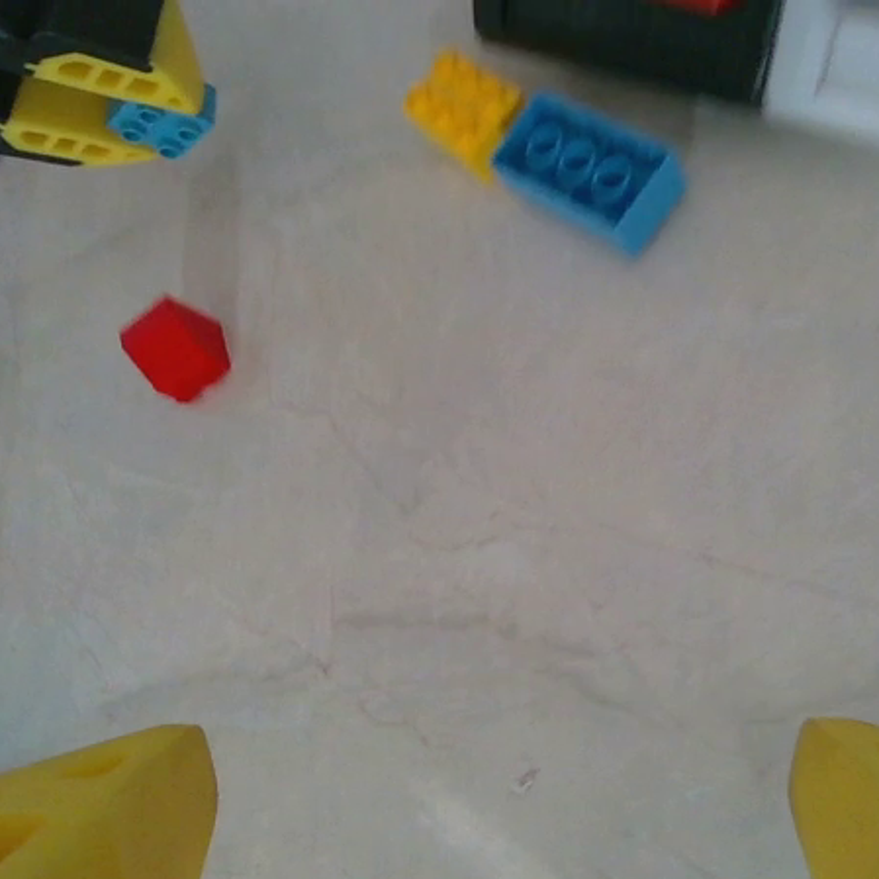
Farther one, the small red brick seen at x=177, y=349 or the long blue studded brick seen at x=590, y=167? The small red brick
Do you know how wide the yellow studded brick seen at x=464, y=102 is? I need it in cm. 3.3 cm
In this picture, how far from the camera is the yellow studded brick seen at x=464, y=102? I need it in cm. 29.7 cm
